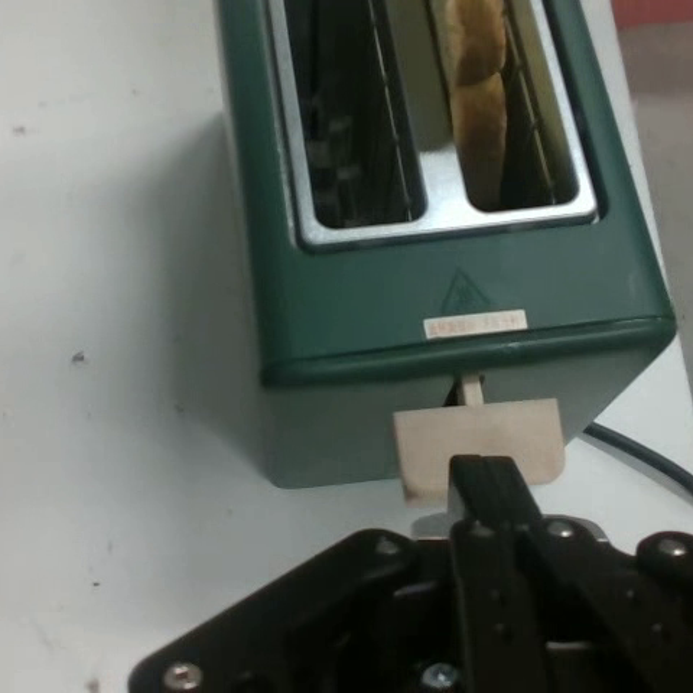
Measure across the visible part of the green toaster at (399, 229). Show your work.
Actual size ≈ 12.4 cm
Opposite edges: (248, 245), (639, 204)
Apparent size = √((639 − 248)² + (245 − 204)²) = 393 px
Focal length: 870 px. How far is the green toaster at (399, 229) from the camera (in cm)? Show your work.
Distance = focal length × actual size / apparent size = 870 × 12.4 / 393 = 27.5 cm
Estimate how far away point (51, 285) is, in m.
0.441
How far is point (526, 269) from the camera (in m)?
0.270
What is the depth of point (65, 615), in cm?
38.1
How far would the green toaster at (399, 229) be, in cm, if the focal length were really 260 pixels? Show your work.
Distance = focal length × actual size / apparent size = 260 × 12.4 / 393 = 8.2 cm
